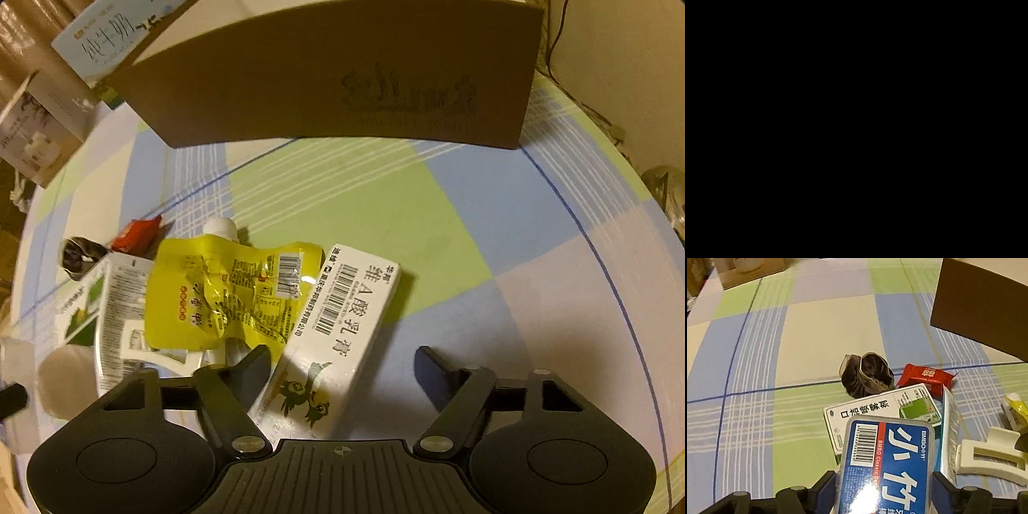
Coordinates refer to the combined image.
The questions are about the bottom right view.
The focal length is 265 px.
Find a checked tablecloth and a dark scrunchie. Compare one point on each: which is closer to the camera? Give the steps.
Checked tablecloth: at (785, 330), depth ≈ 36.2 cm
Dark scrunchie: at (867, 376), depth ≈ 27.5 cm
Depths: 27.5 < 36.2
Closer: dark scrunchie
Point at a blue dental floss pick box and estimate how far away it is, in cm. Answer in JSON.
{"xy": [885, 475], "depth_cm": 13.6}
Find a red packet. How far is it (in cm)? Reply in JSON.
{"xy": [925, 377], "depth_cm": 30.0}
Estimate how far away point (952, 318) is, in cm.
35.7
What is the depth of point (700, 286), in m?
0.77
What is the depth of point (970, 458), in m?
0.25
